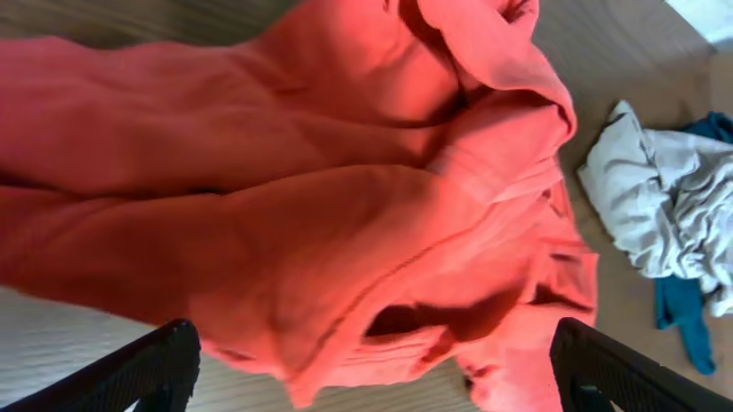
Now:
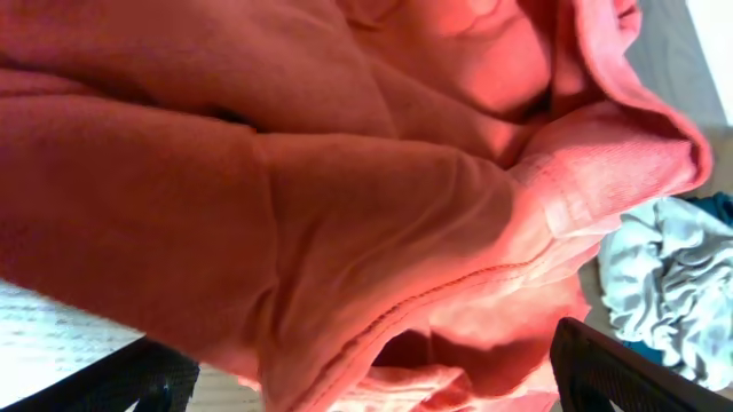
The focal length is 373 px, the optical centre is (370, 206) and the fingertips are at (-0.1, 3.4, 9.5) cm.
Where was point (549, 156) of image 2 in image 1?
[451, 146]
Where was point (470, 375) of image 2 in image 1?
[452, 328]
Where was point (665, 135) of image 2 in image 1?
[537, 104]
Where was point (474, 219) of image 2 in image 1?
[400, 209]
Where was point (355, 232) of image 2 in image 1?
[309, 241]
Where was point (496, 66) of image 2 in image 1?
[406, 88]
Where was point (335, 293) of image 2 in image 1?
[312, 285]
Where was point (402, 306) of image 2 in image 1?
[374, 286]
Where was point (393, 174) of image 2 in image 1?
[322, 196]
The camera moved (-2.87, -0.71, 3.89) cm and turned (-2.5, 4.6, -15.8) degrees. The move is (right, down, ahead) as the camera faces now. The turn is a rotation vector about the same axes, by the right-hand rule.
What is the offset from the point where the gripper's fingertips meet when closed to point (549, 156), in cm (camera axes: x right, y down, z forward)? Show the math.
Match in image 1: (451, 146)
Lens distortion: small
Without the rotation = (451, 146) rotated by (2.5, -4.6, 15.8) degrees = (436, 151)
Parallax in x = 436 - 549 = -113 px
Pixels from centre = 436 - 370 = 66 px
Depth = (focal length · move right - pixels from centre · move ahead) / parallax = (373 · (-2.87) - 66 · 3.89) / (-113) = (-1070.51 - 256.74) / (-113) = -1327.25 / (-113) = 11.7 cm
Right of the camera = (x - centre x) · depth / focal length = (549 - 370) · 11.7 / 373 = 5.6 cm
Down from the camera = (y - centre y) · depth / focal length = (156 - 206) · 11.7 / 373 = -1.6 cm
From the fingertips = (right, down, depth) - fingertips = (5.6, -1.6, 11.7) - (-0.1, 3.4, 9.5) = (5.7, -5.0, 2.2) cm
Is that point where the fingertips would close? no
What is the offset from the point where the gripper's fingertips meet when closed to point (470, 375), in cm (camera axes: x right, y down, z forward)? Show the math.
Match in image 1: (452, 328)
Lens distortion: small
Without the rotation = (452, 328) rotated by (2.5, -4.6, 15.8) degrees = (388, 322)
Parallax in x = 388 - 470 = -82 px
Pixels from centre = 388 - 370 = 18 px
Depth = (focal length · move right - pixels from centre · move ahead) / parallax = (373 · (-2.87) - 18 · 3.89) / (-82) = (-1070.51 - 70.02) / (-82) = -1140.53 / (-82) = 13.9 cm
Right of the camera = (x - centre x) · depth / focal length = (470 - 370) · 13.9 / 373 = 3.7 cm
Down from the camera = (y - centre y) · depth / focal length = (375 - 206) · 13.9 / 373 = 6.3 cm
From the fingertips = (right, down, depth) - fingertips = (3.7, 6.3, 13.9) - (-0.1, 3.4, 9.5) = (3.8, 2.9, 4.4) cm
Is that point where the fingertips would close? no
